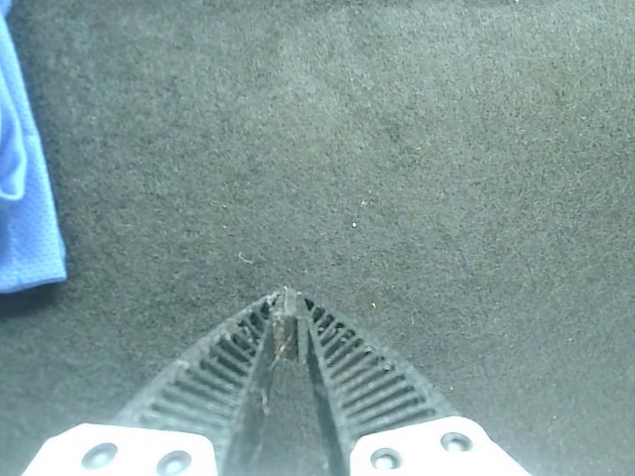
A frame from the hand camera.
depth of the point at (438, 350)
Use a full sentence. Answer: The point at (438, 350) lies at roughly 14.0 centimetres from the camera.
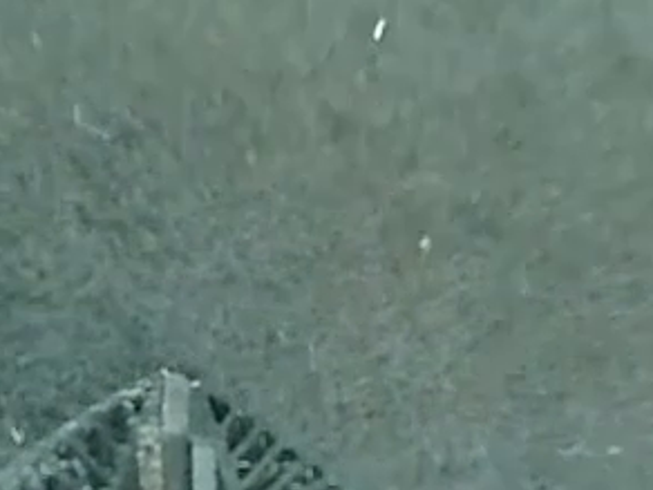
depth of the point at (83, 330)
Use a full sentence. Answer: The point at (83, 330) lies at roughly 12.1 centimetres from the camera.
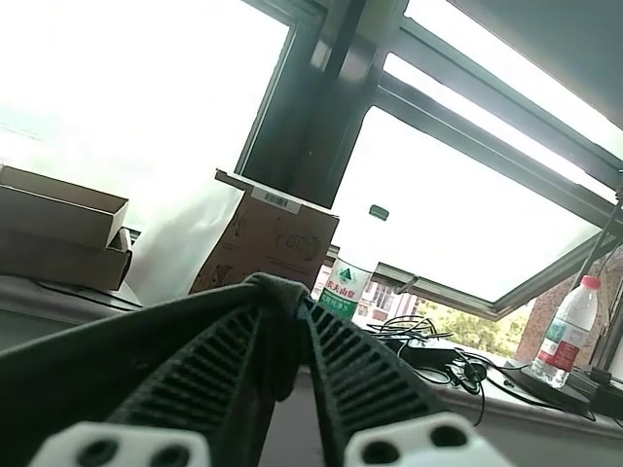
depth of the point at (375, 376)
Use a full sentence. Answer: The point at (375, 376) lies at roughly 9.5 centimetres from the camera.
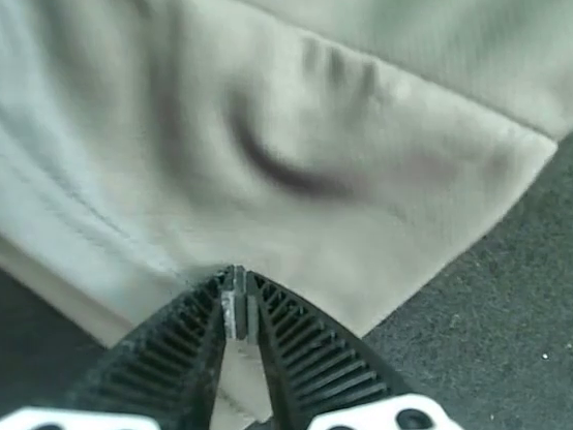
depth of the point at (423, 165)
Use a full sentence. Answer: The point at (423, 165) lies at roughly 12.8 centimetres from the camera.
